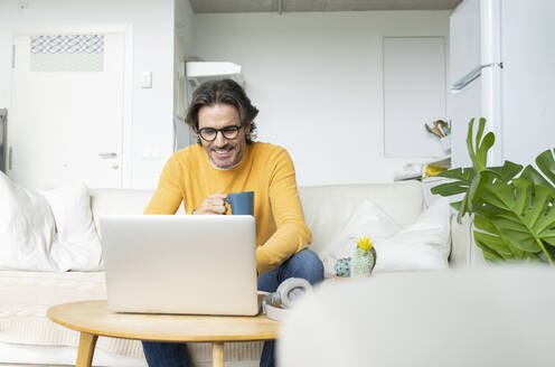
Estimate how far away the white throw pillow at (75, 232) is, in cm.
219.5
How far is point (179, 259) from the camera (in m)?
0.906
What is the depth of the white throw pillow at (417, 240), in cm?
184.6
